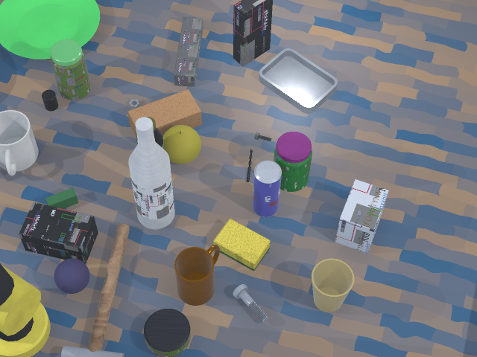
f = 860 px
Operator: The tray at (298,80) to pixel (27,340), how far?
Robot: About 2.7 ft.
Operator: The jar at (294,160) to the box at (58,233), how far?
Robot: About 1.6 ft.
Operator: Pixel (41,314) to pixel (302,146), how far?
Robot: About 1.9 ft.
